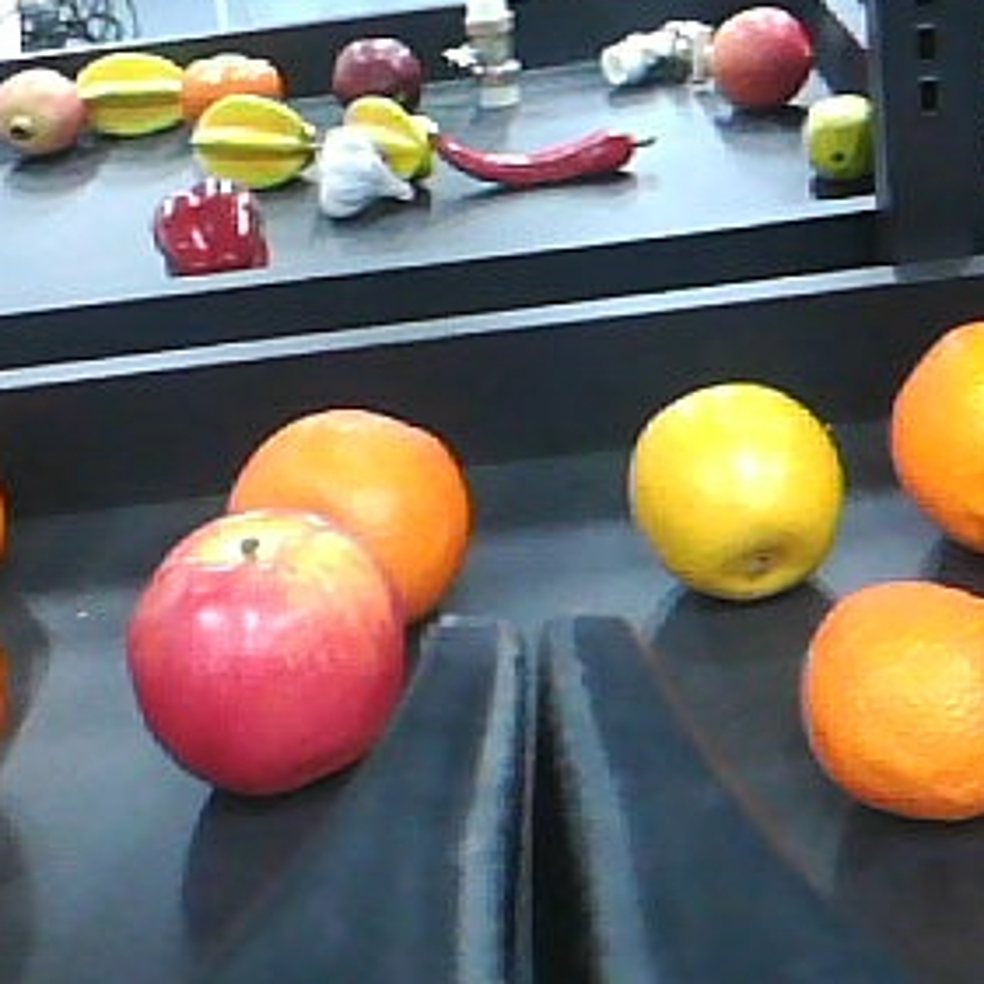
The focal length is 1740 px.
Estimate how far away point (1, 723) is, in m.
0.69
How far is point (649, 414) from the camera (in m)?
0.85
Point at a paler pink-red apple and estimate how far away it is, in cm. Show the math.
Position in the image: (264, 632)
Opposite edges: (266, 513), (266, 793)
Apparent size = 793 - 513 = 280 px
True size ≈ 9.9 cm
Depth = focal length * true size / apparent size = 1740 * 9.9 / 280 = 61.5 cm
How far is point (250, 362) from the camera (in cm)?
83.7
